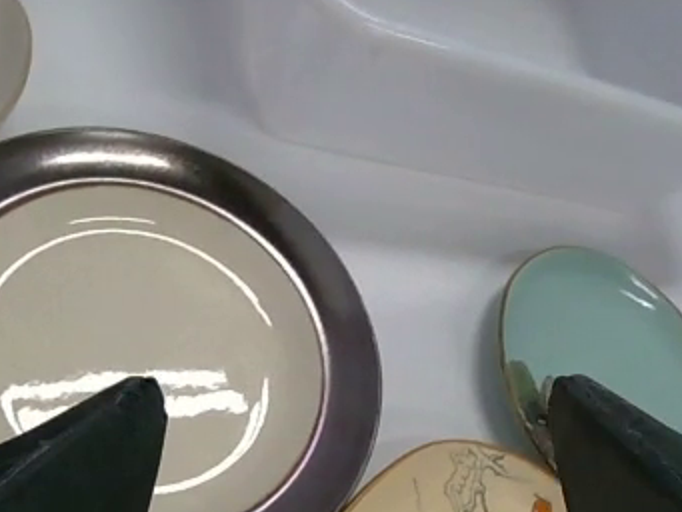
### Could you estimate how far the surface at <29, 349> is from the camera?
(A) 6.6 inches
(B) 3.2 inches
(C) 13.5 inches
C

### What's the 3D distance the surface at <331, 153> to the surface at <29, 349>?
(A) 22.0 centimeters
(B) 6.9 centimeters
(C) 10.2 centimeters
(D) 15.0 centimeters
A

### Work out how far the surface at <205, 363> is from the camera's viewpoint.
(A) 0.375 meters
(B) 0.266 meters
A

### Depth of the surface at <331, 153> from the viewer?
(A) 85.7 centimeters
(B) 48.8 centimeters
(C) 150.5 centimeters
B

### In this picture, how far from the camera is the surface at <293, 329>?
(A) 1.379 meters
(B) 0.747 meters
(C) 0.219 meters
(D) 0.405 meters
D

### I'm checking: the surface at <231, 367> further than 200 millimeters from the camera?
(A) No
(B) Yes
B

